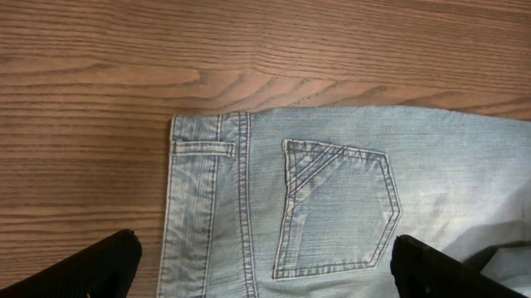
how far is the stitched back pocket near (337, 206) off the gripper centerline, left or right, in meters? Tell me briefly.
0.071 m right, more or less.
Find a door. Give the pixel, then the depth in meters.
I'd need a view that shows the door, and this one doesn't.
